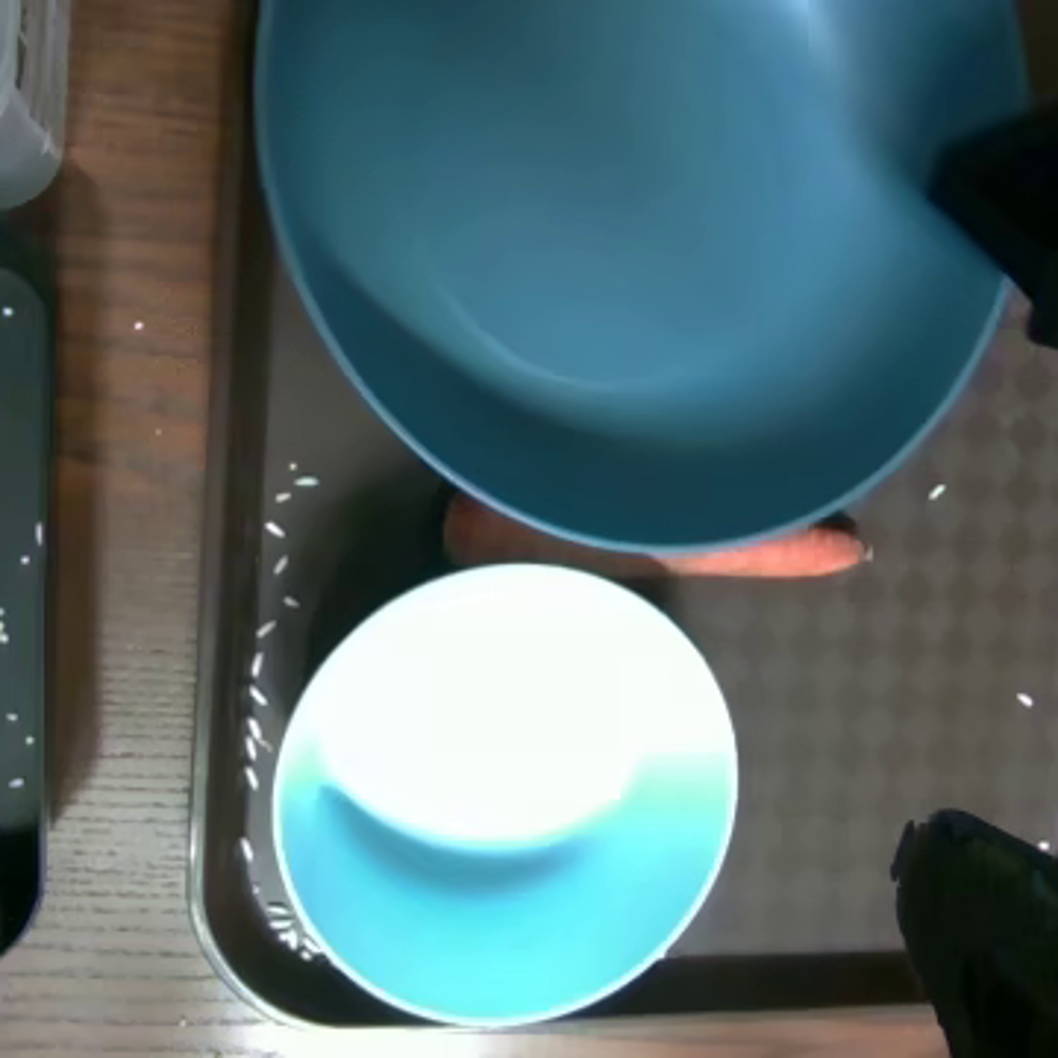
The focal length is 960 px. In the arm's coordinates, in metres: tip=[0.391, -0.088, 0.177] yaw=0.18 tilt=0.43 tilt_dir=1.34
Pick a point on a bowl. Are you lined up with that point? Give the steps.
Bowl: at (506, 768)
Going straight down, the gripper lands at: (318, 607)
Gap right in the image ≈ 0.055 m
Gap up in the image ≈ -0.049 m
Image right, in the arm's axes = (cos(yaw), sin(yaw)) = (cos(0.18), sin(0.18)) = (0.984, 0.179)
Image up, in the arm's axes = (-sin(yaw), cos(yaw)) = (-0.179, 0.984)
Move = gap right × image right + gap up × image up = 0.055 × (0.984, 0.179) + (-0.049) × (-0.179, 0.984) = (0.063, -0.038) m
Target = tip + move = (0.391, -0.088) + (0.063, -0.038) = (0.454, -0.126) m
Length of the move = √(0.063² + (-0.038)²) = 0.074 m
Lined up (within 0.02 m)? 0.074 ≥ 0.02, so no
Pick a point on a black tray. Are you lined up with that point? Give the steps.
Black tray: at (880, 662)
Going straight down, the gripper lands at: (318, 607)
Gap right in the image ≈ 0.177 m
Gap up in the image ≈ -0.020 m
Image right, in the arm's axes = (cos(yaw), sin(yaw)) = (cos(0.18), sin(0.18)) = (0.984, 0.179)
Image up, in the arm's axes = (-sin(yaw), cos(yaw)) = (-0.179, 0.984)
Move = gap right × image right + gap up × image up = 0.177 × (0.984, 0.179) + (-0.020) × (-0.179, 0.984) = (0.178, 0.012) m
Target = tip + move = (0.391, -0.088) + (0.178, 0.012) = (0.569, -0.076) m
Length of the move = √(0.178² + 0.012²) = 0.178 m
Lined up (within 0.02 m)? 0.178 ≥ 0.02, so no
